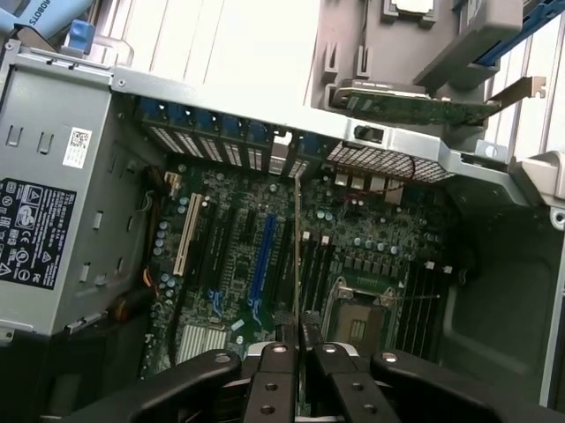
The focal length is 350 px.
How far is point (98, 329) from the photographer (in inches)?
10.21

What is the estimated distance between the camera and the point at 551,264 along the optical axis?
0.809 feet

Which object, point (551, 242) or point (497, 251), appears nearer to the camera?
point (551, 242)

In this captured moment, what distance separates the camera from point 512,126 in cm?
42.4

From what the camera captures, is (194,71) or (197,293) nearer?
(197,293)

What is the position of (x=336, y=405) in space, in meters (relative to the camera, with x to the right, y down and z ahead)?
(0.013, 0.045, 0.081)

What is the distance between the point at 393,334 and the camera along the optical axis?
1.226 ft

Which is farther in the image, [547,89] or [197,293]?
[547,89]

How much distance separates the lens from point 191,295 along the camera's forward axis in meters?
0.36

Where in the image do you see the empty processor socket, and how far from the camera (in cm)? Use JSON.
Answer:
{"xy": [357, 324], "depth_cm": 37.1}

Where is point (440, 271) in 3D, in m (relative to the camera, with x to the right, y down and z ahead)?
(0.174, 0.061, 0.378)

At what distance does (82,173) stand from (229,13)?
290mm

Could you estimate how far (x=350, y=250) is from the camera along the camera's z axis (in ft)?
1.24

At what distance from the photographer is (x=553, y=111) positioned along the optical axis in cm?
42.9

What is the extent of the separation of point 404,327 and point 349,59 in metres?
0.31

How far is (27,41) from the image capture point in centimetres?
23.1

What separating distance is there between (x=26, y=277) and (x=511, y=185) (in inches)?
13.33

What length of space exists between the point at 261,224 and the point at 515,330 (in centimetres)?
24.5
